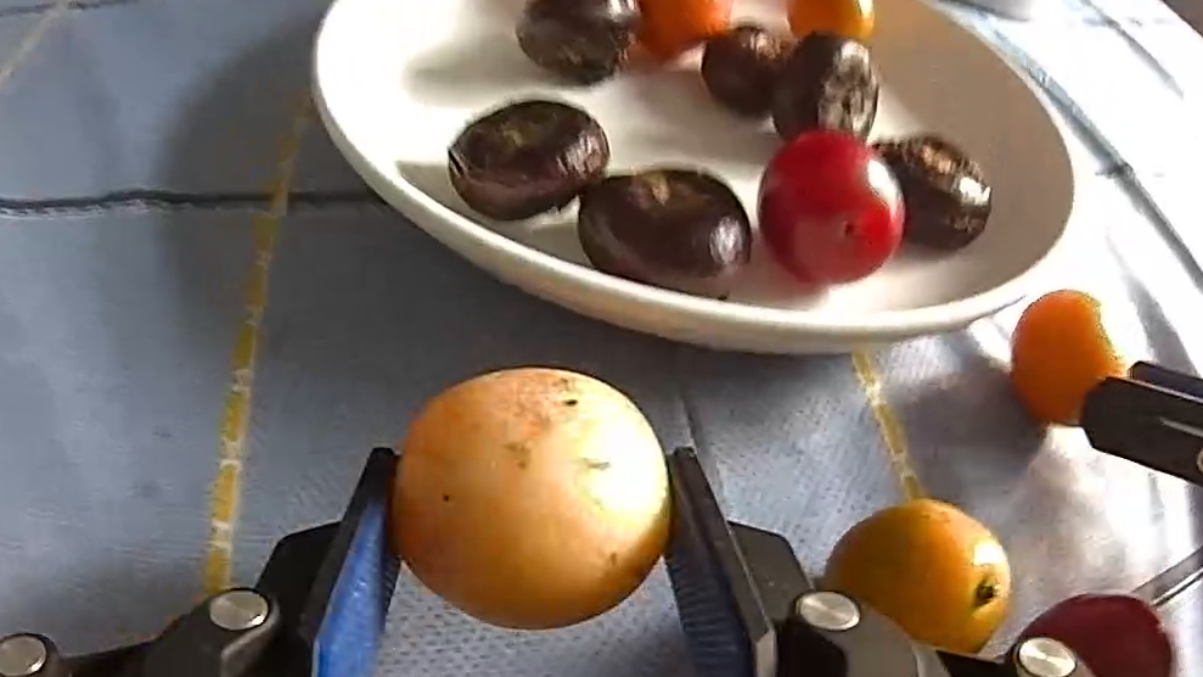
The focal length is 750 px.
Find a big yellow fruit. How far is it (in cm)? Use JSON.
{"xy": [530, 486], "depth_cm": 9.9}
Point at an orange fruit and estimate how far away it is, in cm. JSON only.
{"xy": [1064, 354], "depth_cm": 15.7}
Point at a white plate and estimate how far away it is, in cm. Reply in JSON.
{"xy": [416, 52], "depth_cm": 25.9}
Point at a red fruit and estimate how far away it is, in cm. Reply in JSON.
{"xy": [828, 195], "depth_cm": 17.0}
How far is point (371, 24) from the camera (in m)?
0.245
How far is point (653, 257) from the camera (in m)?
0.168
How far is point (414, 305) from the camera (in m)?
0.193
